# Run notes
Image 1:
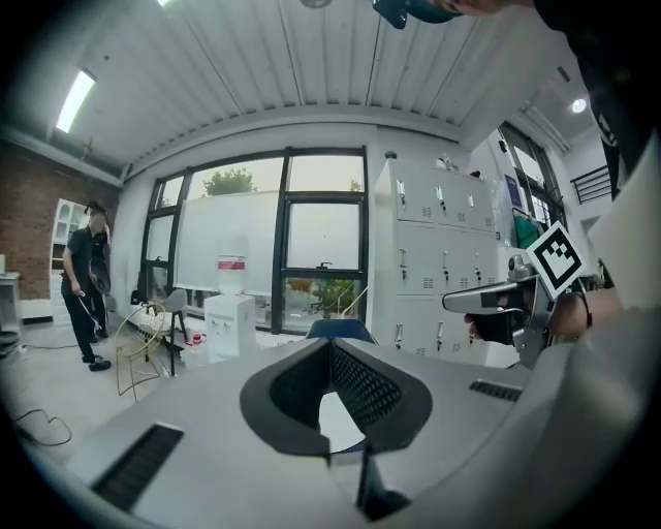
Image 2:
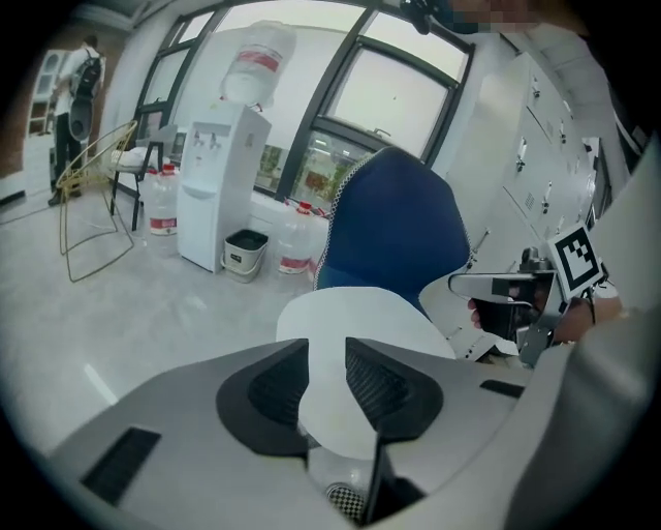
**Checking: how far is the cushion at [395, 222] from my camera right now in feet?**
around 1.3 ft

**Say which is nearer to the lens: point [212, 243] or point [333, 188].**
point [212, 243]

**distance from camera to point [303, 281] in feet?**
around 2.9 ft

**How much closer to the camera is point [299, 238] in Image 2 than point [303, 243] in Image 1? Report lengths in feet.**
3.1 ft

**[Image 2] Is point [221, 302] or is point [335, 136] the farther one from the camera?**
point [335, 136]

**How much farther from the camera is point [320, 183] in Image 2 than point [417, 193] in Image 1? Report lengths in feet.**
0.9 ft

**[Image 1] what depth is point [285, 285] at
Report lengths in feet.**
around 5.7 ft

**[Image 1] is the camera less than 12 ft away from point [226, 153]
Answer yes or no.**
yes

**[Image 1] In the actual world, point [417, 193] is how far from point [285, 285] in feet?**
around 5.0 ft

